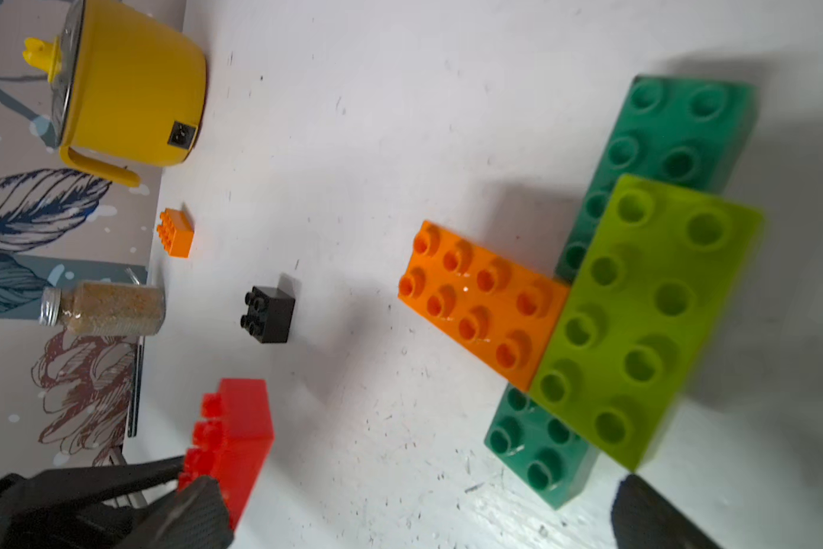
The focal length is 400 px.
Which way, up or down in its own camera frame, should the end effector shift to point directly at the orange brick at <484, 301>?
Up.
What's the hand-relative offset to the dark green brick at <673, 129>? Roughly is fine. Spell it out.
Right by three inches, then up by three inches, then forward by two inches.
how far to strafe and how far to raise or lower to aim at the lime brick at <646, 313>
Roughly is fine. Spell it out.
Right by two inches, then up by one inch.
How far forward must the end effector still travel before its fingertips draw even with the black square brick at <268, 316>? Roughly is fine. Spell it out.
Seven inches.
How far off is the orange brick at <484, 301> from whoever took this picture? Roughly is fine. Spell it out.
Five inches.
